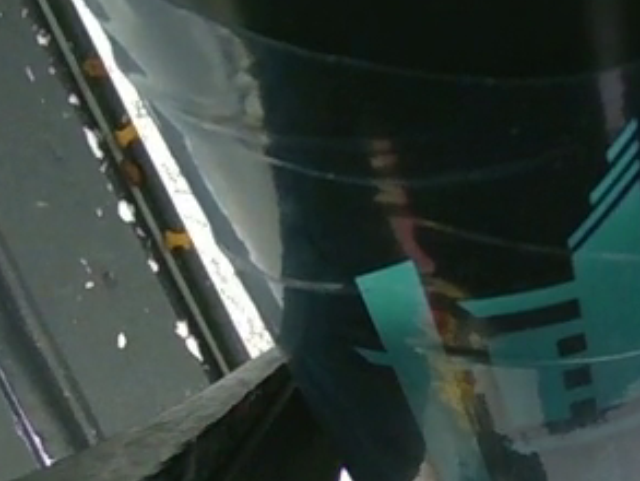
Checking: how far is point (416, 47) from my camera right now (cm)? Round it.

6 cm

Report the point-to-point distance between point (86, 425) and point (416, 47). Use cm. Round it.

30 cm

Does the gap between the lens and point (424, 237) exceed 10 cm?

No

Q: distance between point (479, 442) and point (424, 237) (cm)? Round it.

3 cm

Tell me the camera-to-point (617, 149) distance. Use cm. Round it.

7 cm

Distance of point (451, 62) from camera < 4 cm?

No

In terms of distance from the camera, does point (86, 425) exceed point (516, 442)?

Yes

